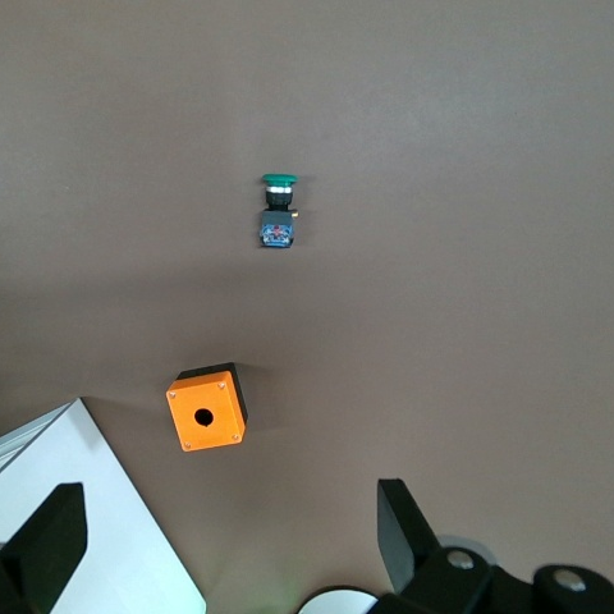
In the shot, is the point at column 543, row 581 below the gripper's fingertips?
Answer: yes
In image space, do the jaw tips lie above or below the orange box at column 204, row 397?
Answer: below
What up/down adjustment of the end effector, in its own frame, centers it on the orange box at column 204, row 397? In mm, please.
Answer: down by 84 millimeters
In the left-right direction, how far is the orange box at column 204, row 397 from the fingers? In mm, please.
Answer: left by 54 millimeters
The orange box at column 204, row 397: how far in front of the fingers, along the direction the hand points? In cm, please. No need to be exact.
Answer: about 39 centimeters
